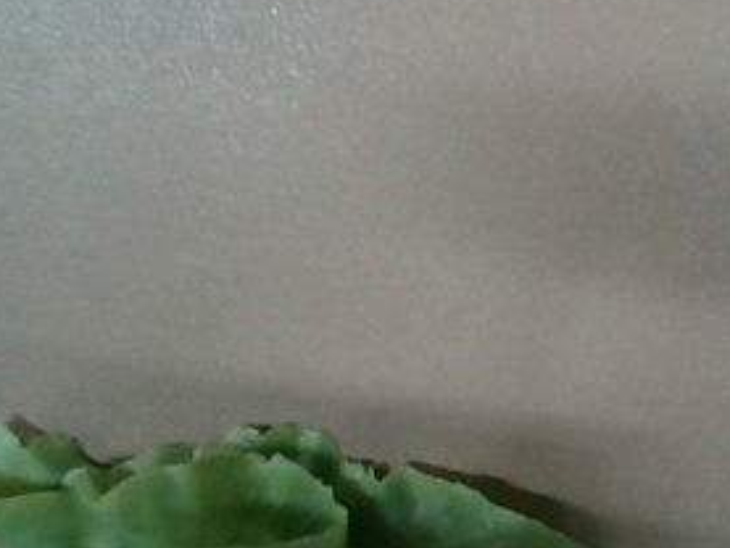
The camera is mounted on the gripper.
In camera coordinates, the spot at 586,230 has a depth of 16.9cm.
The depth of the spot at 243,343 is 18.2cm.
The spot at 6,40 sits 17.8cm from the camera.
